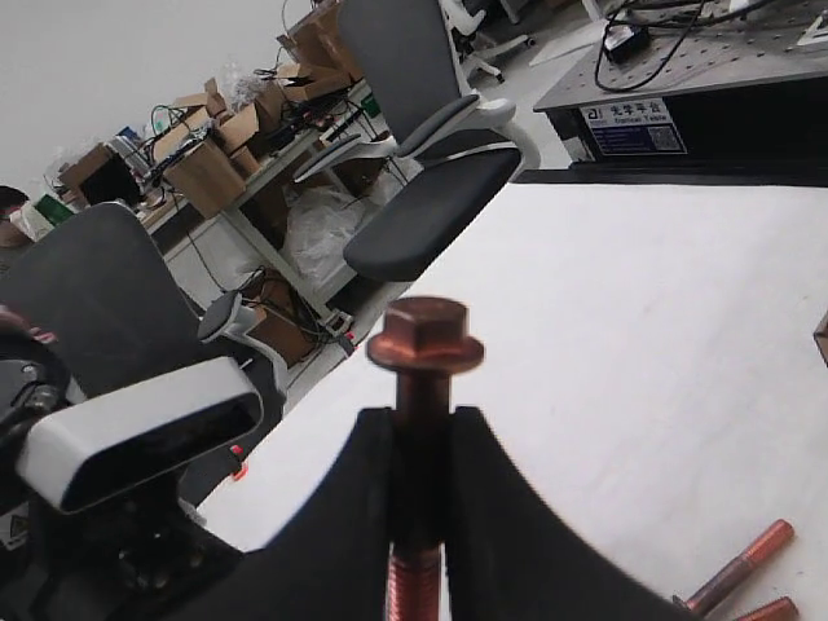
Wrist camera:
Prompt: Seen from the camera, does the bolt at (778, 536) have to move closer or farther to get over to the cardboard box at (205, 175)?
Response: Farther

Prompt: Taking the bolt as reference, does the cardboard box at (205, 175) lie to the right or left of it in the picture?
Response: Left

Prompt: With an aperture of 0.079 m, is the gripper wide enough for the cardboard box at (205, 175)?
Response: No

Prompt: To get to the bolt, what vertical direction in the photo does the cardboard box at (205, 175) need to move in?
Response: Down

